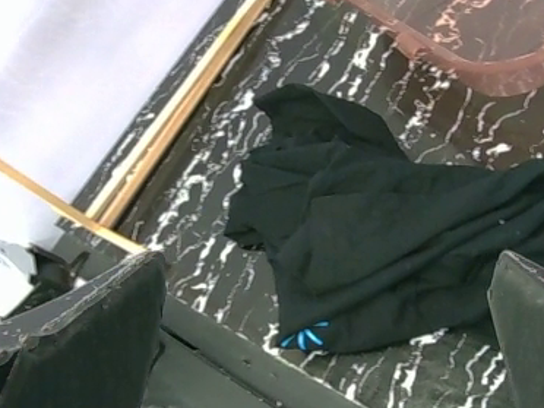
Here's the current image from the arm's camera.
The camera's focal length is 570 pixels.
Of point (x=123, y=310) and point (x=165, y=259), the one nearer the lens is point (x=123, y=310).
Of point (x=221, y=290) and point (x=199, y=46), the one in front from the camera's view is point (x=221, y=290).
The straight-line distance between point (x=123, y=310) and point (x=174, y=220) is 0.676 meters.
Measured from the camera, point (x=174, y=220) is 0.794 meters away.
The scene depth at point (x=13, y=205) is 0.932 meters.
From the viewpoint of this photo, point (x=217, y=56) is 0.924 meters away.
